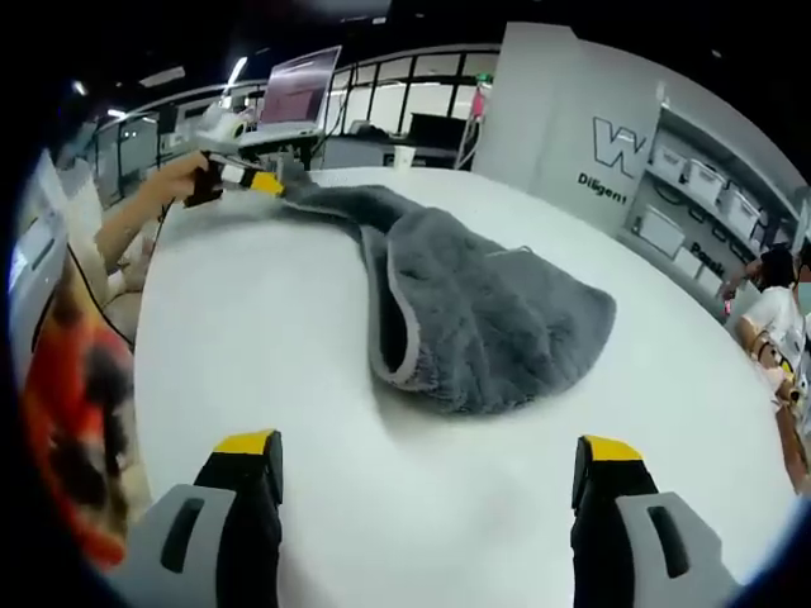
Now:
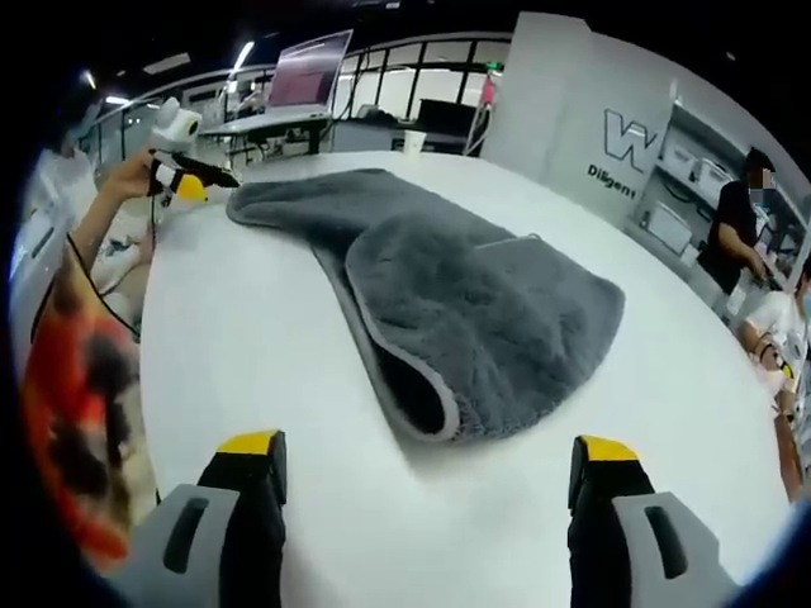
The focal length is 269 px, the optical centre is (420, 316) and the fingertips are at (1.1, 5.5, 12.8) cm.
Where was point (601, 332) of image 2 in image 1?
[592, 339]
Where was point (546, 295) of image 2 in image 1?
[537, 304]
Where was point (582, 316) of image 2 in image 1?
[572, 324]
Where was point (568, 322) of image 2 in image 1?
[557, 332]
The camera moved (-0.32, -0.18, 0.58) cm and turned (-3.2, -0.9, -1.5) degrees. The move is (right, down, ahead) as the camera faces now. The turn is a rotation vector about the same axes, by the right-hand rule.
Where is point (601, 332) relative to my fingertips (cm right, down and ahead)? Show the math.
In image 1: (592, 339)
Lens distortion: too large to triangulate
Depth by eye ≈ 23.3 cm
Right of the camera ≈ 18.8 cm
Down from the camera ≈ 1.6 cm
From the fingertips = (right, down, depth) - fingertips = (18.8, 1.6, 23.3) - (1.1, 5.5, 12.8) = (17.7, -3.9, 10.5) cm
Between the fingers? no
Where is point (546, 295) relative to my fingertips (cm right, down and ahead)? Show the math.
In image 1: (537, 304)
Lens distortion: small
Corrected for the turn = (537, 304) rotated by (3.2, 0.9, 1.5) degrees = (543, 292)
Disparity in x = 543 - 546 = -3 px, too small to triangulate
Depth by eye ≈ 25.6 cm
Right of the camera ≈ 13.1 cm
Down from the camera ≈ -2.2 cm
From the fingertips = (right, down, depth) - fingertips = (13.1, -2.2, 25.6) - (1.1, 5.5, 12.8) = (12.0, -7.7, 12.8) cm
Between the fingers? no
